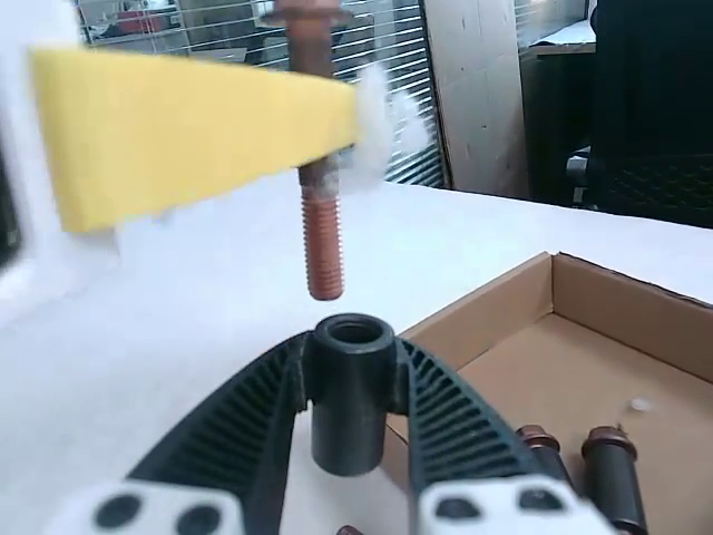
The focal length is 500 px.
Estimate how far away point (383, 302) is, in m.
0.38
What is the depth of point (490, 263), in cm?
41.4
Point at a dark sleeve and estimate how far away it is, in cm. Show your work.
Pixel: (352, 391)
Opposite edges: (349, 313), (365, 473)
Size in the image = sqrt((365 - 349)**2 + (473 - 313)**2) = 161 px
Real size ~ 4.2 cm
Depth = focal length * real size / size in the image = 500 * 4.2 / 161 = 13.0 cm
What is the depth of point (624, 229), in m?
0.44
